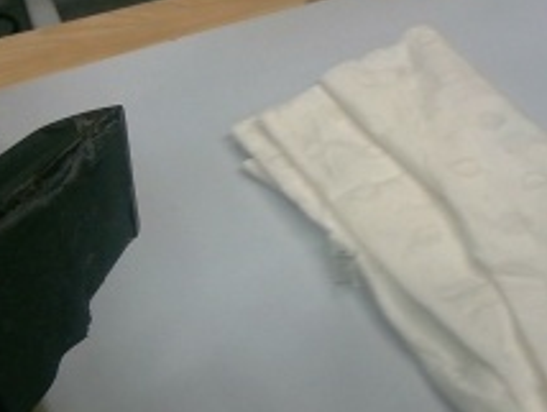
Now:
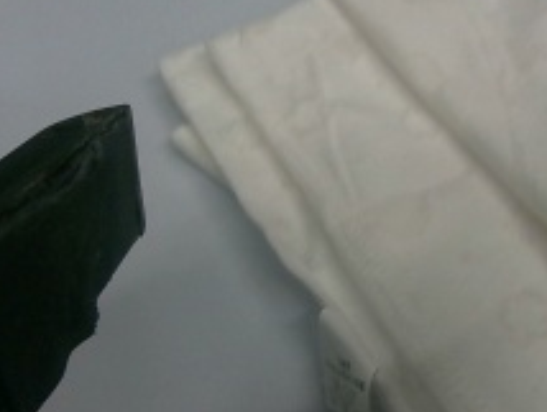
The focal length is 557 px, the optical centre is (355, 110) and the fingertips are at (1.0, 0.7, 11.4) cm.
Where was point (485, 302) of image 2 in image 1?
[408, 228]
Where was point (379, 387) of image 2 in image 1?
[359, 266]
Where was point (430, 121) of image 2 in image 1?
[380, 149]
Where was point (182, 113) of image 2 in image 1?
[247, 153]
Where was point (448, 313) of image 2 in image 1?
[390, 233]
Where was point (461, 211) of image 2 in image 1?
[397, 190]
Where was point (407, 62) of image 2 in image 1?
[367, 119]
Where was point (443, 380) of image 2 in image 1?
[389, 259]
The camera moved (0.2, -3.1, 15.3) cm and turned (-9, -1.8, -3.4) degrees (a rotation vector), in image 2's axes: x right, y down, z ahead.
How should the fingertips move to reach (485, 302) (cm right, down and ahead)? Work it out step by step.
Match in image 1: (408, 228)
Lens distortion: small
Corrected for the turn = (408, 228) rotated by (9, 1.8, 3.4) degrees = (420, 142)
Disparity in y = 142 - 302 = -160 px
Pixels from centre = 142 - 110 = 32 px
Depth = (focal length × move down - pixels from centre × move ahead) / disparity = (557 × (-3.1) - 32 × 15.3) / (-160) = (-1726.7 - 489.6) / (-160) = -2216.3 / (-160) = 13.9 cm
Right of the camera = (x - centre x) × depth / focal length = (485 - 355) × 13.9 / 557 = 3.2 cm
Down from the camera = (y - centre y) × depth / focal length = (302 - 110) × 13.9 / 557 = 4.8 cm
Offset = (right, down, depth) - fingertips = (3.2, 4.8, 13.9) - (1.0, 0.7, 11.4) = (2.2, 4.1, 2.5) cm
If I closed now, would that point be between the fingertips? no
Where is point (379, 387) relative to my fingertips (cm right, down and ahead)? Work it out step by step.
Match in image 1: (359, 266)
Lens distortion: small
Corrected for the turn = (359, 266) rotated by (9, 1.8, 3.4) degrees = (370, 175)
Disparity in y = 175 - 387 = -212 px
Pixels from centre = 175 - 110 = 65 px
Depth = (focal length × move down - pixels from centre × move ahead) / disparity = (557 × (-3.1) - 65 × 15.3) / (-212) = (-1726.7 - 994.5) / (-212) = -2721.2 / (-212) = 12.8 cm
Right of the camera = (x - centre x) × depth / focal length = (379 - 355) × 12.8 / 557 = 0.6 cm
Down from the camera = (y - centre y) × depth / focal length = (387 - 110) × 12.8 / 557 = 6.4 cm
Offset = (right, down, depth) - fingertips = (0.6, 6.4, 12.8) - (1.0, 0.7, 11.4) = (-0.4, 5.7, 1.4) cm
If I closed now, would that point be between the fingertips? no
